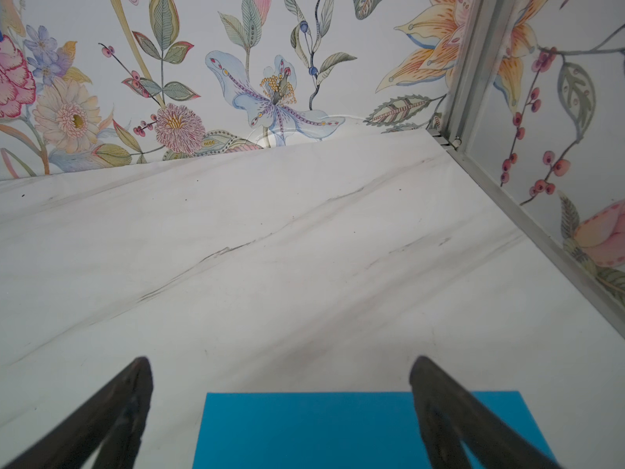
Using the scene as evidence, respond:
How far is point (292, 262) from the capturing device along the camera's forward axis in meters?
0.257

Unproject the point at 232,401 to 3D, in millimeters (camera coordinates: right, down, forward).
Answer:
(-55, 105, 175)

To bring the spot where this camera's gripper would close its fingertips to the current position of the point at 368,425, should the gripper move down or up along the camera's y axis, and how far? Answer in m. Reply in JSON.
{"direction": "down", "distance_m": 0.061}

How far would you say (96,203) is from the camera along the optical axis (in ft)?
1.126

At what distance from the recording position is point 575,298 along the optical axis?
0.738 ft

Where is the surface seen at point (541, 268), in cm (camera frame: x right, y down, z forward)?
(18.5, 2.5, 24.4)

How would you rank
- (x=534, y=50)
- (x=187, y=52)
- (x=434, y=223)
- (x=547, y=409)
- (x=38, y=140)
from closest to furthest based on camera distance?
(x=547, y=409) → (x=434, y=223) → (x=534, y=50) → (x=187, y=52) → (x=38, y=140)

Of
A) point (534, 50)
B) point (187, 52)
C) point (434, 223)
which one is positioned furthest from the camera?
point (187, 52)

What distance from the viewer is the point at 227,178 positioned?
369 millimetres

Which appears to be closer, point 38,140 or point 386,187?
point 386,187

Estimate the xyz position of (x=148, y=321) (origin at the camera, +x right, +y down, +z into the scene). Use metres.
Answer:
(-0.144, 0.071, 0.216)

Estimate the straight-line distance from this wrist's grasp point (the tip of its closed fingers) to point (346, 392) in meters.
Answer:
0.104

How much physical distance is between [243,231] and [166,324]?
11.7 cm

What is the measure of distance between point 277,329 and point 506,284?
0.186 metres

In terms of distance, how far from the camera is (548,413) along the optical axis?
0.175 metres

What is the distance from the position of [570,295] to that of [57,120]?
71.0 cm

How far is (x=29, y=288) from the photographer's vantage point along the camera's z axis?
0.792ft

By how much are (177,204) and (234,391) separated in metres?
0.241

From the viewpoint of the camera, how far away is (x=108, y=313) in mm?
222

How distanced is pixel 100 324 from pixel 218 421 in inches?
5.56

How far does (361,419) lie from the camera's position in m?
0.171

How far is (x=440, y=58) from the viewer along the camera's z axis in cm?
40.9

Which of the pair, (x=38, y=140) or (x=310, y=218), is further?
(x=38, y=140)

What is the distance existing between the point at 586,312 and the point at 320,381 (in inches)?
7.67

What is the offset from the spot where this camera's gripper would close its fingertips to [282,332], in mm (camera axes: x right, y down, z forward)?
(-11, 26, 113)

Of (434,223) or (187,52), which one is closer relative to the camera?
(434,223)

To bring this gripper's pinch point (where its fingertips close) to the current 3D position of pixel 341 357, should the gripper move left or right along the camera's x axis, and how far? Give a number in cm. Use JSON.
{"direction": "right", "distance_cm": 3.3}
